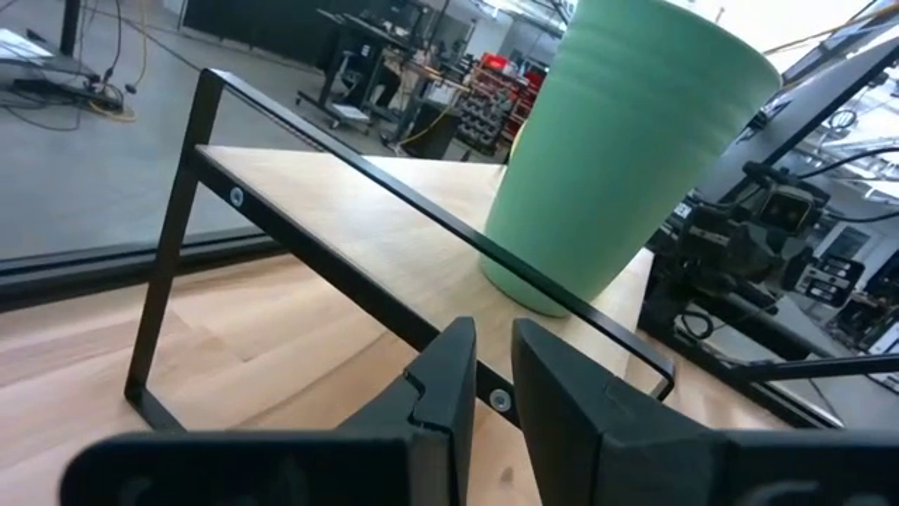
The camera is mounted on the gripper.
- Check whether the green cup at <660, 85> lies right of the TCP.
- yes
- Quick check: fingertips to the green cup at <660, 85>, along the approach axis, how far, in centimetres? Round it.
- 7 centimetres
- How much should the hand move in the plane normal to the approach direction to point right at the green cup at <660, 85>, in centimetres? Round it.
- right 6 centimetres, then up 6 centimetres
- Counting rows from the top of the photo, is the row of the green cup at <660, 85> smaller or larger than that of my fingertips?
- smaller
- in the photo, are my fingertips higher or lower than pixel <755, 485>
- higher
